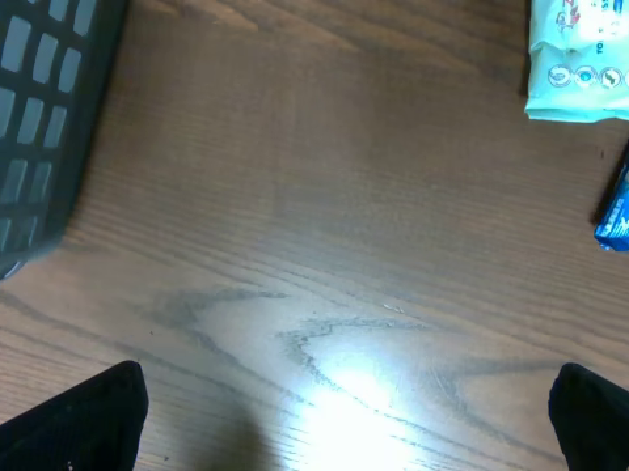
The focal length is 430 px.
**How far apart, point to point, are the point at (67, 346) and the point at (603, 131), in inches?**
About 16.6 inches

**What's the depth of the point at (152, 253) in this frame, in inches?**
About 12.8 inches

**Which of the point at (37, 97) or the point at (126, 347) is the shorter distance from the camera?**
The point at (37, 97)

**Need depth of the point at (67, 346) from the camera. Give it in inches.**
About 13.3 inches

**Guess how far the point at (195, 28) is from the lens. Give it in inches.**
About 12.2 inches

